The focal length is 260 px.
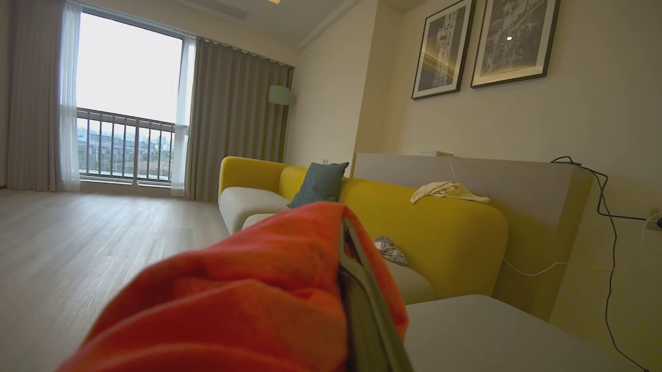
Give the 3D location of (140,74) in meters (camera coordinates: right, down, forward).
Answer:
(-2.182, -1.292, 2.902)

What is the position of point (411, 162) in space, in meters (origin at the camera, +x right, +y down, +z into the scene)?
(0.479, -0.138, 1.502)

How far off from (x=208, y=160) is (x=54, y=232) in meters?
1.731

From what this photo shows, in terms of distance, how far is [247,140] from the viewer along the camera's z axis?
11.256 feet

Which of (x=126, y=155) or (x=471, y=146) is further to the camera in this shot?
(x=126, y=155)

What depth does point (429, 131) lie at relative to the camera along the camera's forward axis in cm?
181.3

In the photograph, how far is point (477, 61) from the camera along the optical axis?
152.4 cm

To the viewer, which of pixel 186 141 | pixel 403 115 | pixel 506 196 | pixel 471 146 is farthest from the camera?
pixel 186 141

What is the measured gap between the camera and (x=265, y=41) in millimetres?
3195

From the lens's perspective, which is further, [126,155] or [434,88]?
[126,155]

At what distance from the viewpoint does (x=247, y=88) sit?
10.892ft

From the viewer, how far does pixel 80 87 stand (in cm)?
266.7

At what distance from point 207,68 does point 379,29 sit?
2.129 metres

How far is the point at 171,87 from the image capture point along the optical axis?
120.67 inches

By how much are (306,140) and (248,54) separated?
4.586 feet

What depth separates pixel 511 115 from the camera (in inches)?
52.65

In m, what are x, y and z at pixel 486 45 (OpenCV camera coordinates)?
(0.918, -0.824, 1.474)

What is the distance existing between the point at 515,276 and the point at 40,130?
3972 millimetres

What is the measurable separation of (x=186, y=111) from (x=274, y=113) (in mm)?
1082

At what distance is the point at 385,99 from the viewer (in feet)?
7.302

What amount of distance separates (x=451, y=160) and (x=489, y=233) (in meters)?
0.466

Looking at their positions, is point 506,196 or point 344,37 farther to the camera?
point 344,37

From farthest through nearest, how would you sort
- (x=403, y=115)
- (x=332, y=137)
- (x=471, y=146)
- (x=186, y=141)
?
(x=186, y=141)
(x=332, y=137)
(x=403, y=115)
(x=471, y=146)
